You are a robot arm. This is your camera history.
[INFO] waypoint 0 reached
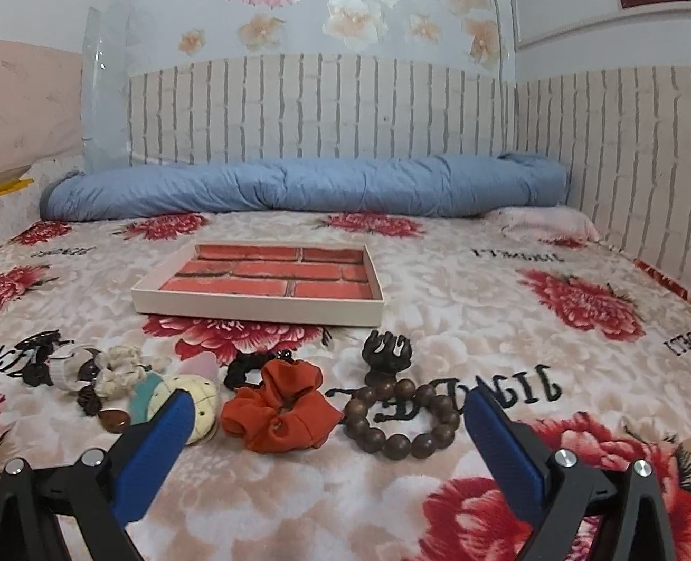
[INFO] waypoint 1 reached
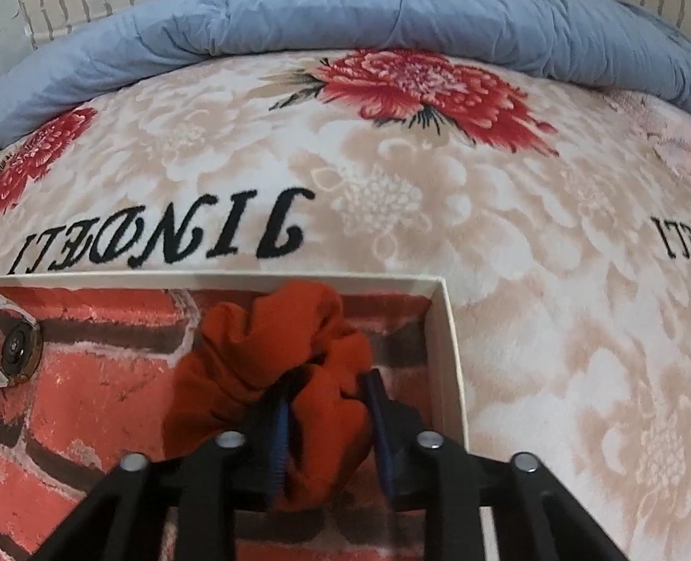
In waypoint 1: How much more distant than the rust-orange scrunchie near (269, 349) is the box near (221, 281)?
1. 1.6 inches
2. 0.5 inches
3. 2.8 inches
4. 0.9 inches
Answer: 1
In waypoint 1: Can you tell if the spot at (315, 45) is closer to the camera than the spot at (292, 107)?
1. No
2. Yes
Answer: 1
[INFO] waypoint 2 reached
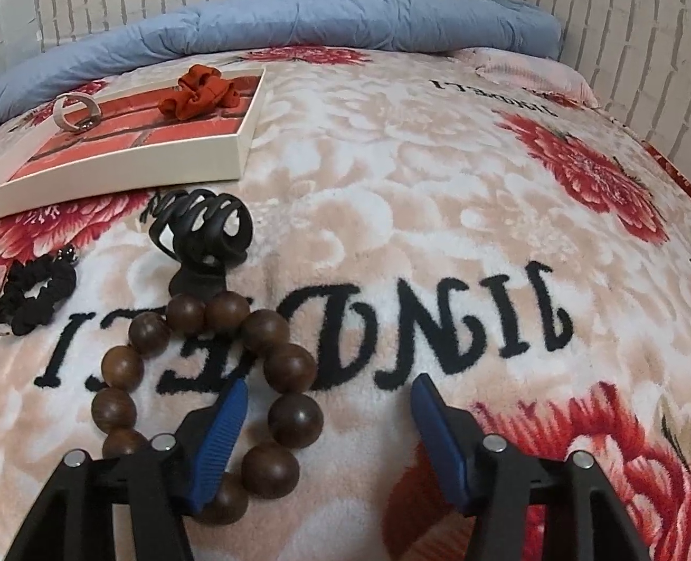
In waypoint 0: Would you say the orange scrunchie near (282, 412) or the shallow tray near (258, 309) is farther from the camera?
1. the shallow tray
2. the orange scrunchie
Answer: 1
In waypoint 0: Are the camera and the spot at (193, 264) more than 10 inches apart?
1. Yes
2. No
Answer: 1
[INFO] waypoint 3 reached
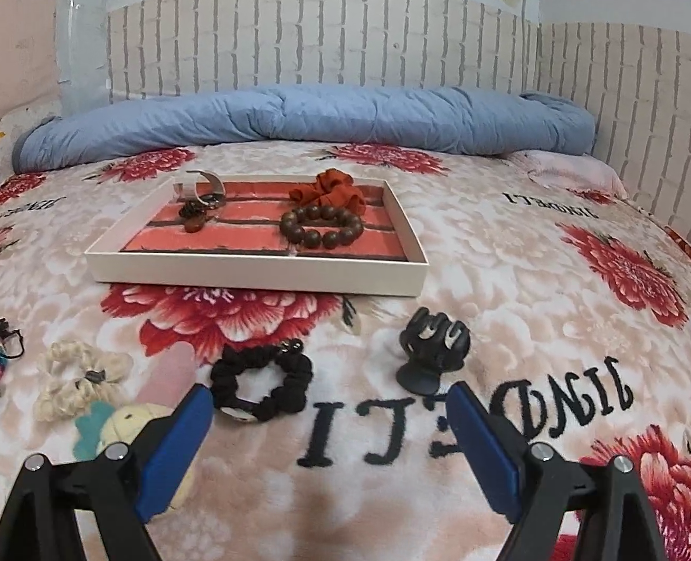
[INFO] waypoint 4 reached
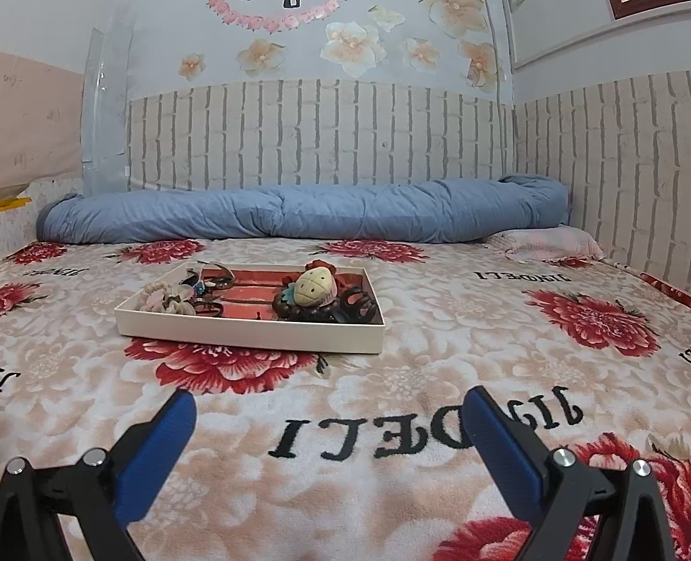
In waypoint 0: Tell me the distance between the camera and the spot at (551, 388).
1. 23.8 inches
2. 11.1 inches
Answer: 2
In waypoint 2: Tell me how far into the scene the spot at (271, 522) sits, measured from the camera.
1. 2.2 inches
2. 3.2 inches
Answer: 2
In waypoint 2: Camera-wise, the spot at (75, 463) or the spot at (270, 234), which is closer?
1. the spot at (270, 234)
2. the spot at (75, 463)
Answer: 2
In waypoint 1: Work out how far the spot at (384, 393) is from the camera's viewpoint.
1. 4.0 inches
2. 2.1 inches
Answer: 1
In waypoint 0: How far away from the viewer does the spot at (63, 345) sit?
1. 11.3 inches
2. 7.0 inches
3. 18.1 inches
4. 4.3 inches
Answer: 1
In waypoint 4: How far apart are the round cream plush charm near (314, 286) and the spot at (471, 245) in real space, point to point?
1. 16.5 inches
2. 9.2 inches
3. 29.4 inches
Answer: 3
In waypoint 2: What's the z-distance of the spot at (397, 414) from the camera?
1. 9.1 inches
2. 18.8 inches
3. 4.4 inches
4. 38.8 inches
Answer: 3
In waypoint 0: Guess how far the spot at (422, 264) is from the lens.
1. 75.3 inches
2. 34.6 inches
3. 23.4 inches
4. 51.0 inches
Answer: 3
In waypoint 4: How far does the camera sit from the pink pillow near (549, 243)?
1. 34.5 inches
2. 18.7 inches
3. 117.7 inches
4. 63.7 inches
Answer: 1
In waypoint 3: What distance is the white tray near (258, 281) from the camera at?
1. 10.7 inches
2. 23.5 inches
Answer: 1
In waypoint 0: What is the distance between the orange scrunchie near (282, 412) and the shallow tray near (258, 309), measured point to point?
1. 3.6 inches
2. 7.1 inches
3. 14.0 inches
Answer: 2
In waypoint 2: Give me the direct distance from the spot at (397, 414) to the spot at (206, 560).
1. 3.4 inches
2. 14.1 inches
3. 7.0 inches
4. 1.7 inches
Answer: 1
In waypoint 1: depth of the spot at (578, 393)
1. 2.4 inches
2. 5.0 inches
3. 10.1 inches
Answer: 2
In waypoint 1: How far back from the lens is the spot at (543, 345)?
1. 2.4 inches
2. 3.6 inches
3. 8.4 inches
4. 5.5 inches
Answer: 4
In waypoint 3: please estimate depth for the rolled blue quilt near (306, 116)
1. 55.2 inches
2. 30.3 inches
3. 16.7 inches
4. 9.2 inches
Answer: 2
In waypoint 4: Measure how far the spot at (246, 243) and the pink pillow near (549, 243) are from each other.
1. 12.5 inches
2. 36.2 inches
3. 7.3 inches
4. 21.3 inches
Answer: 2
